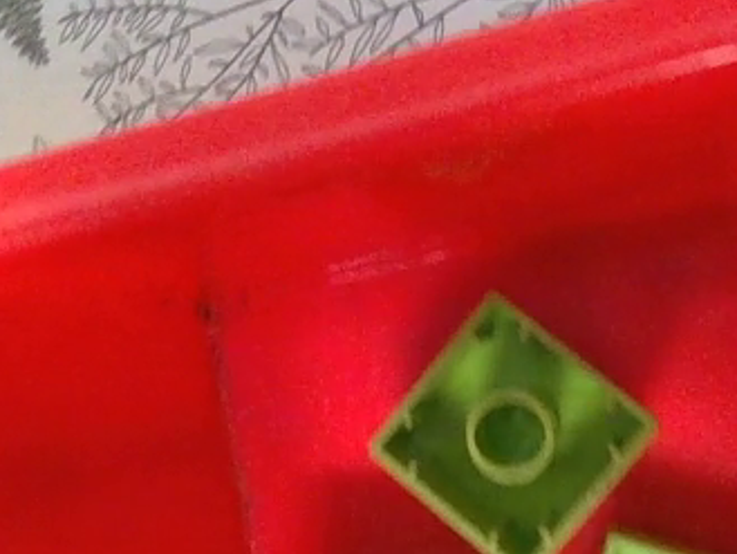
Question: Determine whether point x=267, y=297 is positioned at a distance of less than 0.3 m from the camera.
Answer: yes

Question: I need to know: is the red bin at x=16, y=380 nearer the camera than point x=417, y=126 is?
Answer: no

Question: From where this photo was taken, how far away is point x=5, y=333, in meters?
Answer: Approximately 0.11 m.

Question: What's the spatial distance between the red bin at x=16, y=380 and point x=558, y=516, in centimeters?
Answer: That's roughly 8 cm.

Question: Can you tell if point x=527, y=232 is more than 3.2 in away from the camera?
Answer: yes

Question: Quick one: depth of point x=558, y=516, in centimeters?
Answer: Approximately 13 cm.

